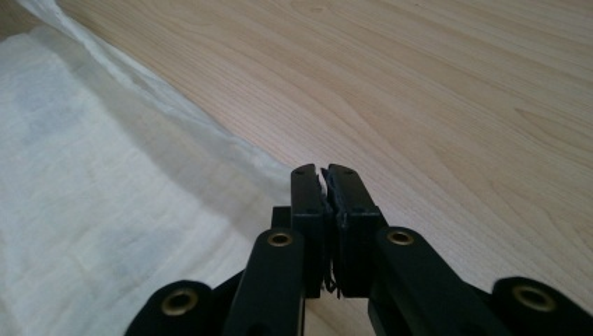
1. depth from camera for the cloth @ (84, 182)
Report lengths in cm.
Depth: 17.0 cm.
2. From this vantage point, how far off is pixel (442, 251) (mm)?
Maybe 140 mm.
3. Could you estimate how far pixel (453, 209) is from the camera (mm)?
Roughly 150 mm from the viewpoint.
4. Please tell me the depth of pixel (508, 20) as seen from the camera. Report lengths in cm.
Depth: 22.0 cm.
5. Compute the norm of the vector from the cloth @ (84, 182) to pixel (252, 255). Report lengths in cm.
It's about 15.2 cm.
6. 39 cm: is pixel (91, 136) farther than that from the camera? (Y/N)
N
